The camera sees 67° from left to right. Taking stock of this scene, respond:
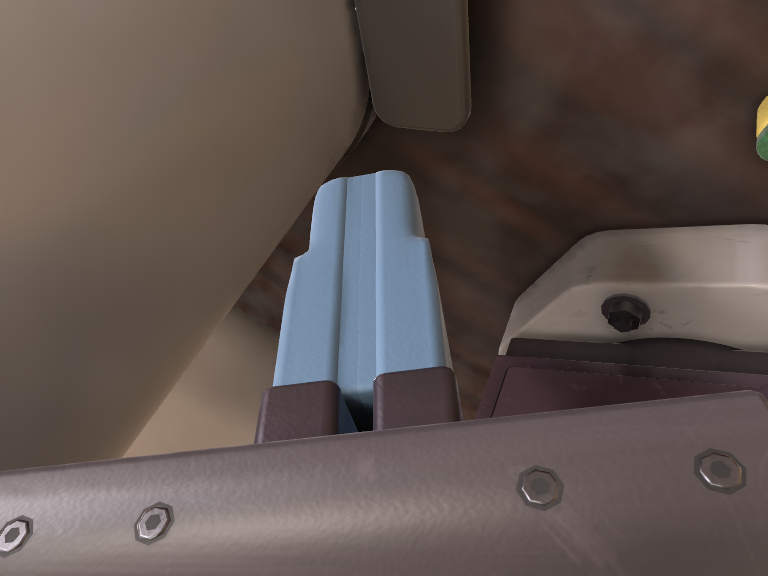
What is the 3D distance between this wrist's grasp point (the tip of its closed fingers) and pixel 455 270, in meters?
0.30

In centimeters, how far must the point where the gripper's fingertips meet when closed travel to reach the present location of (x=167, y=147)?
8.8

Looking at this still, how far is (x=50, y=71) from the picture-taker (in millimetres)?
151

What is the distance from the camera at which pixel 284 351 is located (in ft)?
0.29

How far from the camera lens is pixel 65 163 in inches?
6.01

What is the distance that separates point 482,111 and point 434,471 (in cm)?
28.5

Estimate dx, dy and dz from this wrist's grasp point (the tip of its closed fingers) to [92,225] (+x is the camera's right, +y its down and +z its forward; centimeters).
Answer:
(-8.0, -0.7, 2.9)

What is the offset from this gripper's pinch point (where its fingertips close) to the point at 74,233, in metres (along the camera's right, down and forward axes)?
(-0.082, -0.004, 0.024)

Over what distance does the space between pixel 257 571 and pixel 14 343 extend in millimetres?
116

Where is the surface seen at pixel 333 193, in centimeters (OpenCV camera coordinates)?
(-1.0, -1.9, 11.3)

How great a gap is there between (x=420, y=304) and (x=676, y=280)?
253mm

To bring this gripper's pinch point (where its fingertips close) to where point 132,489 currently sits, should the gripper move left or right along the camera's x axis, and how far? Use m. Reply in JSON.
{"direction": "left", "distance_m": 0.029}

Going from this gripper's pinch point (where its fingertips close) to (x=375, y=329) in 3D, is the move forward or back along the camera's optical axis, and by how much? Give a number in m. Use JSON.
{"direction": "back", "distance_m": 0.042}

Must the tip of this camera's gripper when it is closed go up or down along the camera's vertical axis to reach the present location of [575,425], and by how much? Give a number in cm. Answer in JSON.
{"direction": "down", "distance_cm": 2.6}

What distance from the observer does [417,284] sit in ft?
0.30

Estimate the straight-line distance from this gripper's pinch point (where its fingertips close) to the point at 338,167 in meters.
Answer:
0.28

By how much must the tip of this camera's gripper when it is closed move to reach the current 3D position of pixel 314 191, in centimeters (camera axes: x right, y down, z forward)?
(-3.5, -4.0, 16.9)

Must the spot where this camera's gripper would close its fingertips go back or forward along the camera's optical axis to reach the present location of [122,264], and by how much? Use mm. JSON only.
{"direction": "forward", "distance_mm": 39}

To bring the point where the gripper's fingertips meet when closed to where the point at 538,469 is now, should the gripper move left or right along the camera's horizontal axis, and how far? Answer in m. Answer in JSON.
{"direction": "right", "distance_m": 0.017}

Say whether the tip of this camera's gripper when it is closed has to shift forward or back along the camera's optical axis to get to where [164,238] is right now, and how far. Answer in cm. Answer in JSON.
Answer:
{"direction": "forward", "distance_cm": 5.2}
